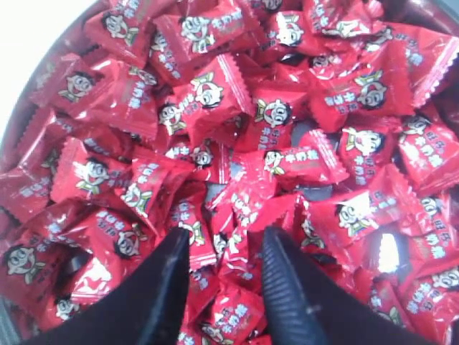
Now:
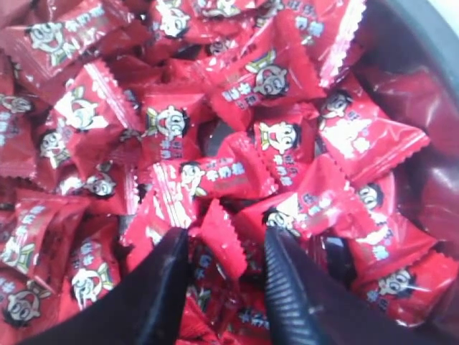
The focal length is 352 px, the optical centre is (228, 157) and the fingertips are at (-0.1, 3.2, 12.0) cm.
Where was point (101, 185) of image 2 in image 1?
[202, 156]
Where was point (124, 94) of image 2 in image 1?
[245, 84]
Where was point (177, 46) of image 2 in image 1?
[285, 53]
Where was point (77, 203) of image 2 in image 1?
[183, 167]
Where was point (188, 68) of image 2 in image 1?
[297, 73]
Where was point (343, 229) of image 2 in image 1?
[404, 226]
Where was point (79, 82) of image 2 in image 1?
[210, 68]
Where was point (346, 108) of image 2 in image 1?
[426, 129]
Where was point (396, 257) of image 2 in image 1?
[450, 257]
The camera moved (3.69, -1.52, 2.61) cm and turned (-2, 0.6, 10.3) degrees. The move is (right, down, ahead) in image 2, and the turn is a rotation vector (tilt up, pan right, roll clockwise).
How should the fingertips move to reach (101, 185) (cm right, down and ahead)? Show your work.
In image 1: (202, 156)
Lens distortion: small
Without the rotation = (202, 156) rotated by (2, -0.6, -10.3) degrees = (197, 149)
Shift in x = 197 - 101 = 96 px
Pixels from centre = 197 - 228 = -31 px
Depth = (focal length * move right - pixels from centre * move ahead) / shift = (352 * 3.69 - (-31) * 2.61) / 96 = (1298.88 - (-80.91)) / 96 = 1379.79 / 96 = 14.4 cm
Right of the camera = (x - centre x) * depth / focal length = (101 - 228) * 14.4 / 352 = -5.2 cm
Down from the camera = (y - centre y) * depth / focal length = (185 - 157) * 14.4 / 352 = 1.1 cm
From the fingertips = (right, down, depth) - fingertips = (-5.2, 1.1, 14.4) - (-0.1, 3.2, 12.0) = (-5.1, -2.1, 2.4) cm
Between the fingers? no
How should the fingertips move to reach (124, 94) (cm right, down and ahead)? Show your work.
In image 1: (245, 84)
Lens distortion: small
Without the rotation = (245, 84) rotated by (2, -0.6, -10.3) degrees = (227, 70)
Shift in x = 227 - 124 = 103 px
Pixels from centre = 227 - 228 = -1 px
Depth = (focal length * move right - pixels from centre * move ahead) / shift = (352 * 3.69 - (-1) * 2.61) / 103 = (1298.88 - (-2.61)) / 103 = 1301.49 / 103 = 12.6 cm
Right of the camera = (x - centre x) * depth / focal length = (124 - 228) * 12.6 / 352 = -3.7 cm
Down from the camera = (y - centre y) * depth / focal length = (94 - 157) * 12.6 / 352 = -2.3 cm
From the fingertips = (right, down, depth) - fingertips = (-3.7, -2.3, 12.6) - (-0.1, 3.2, 12.0) = (-3.6, -5.5, 0.6) cm
Between the fingers? no
